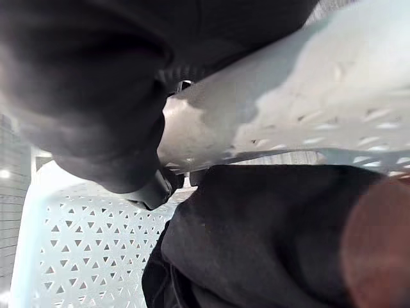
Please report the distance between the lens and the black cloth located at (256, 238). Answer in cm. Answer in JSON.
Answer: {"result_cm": 7.9}
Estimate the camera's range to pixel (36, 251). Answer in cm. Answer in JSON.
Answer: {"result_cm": 15.6}
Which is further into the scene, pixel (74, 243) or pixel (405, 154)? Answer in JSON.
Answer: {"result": "pixel (74, 243)"}
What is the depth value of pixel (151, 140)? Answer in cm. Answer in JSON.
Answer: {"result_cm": 6.9}
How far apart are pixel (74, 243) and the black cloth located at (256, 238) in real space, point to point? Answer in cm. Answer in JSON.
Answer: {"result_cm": 17.8}
